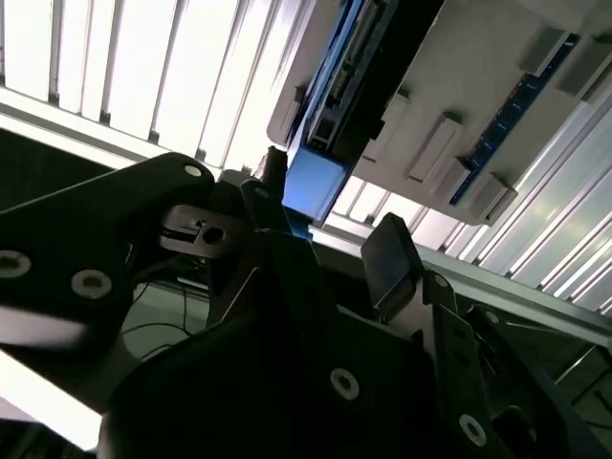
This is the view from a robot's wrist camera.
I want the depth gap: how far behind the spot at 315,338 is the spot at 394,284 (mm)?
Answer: 54
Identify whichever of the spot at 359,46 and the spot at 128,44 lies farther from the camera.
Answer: spot at 128,44
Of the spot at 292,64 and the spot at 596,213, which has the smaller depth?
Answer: spot at 292,64
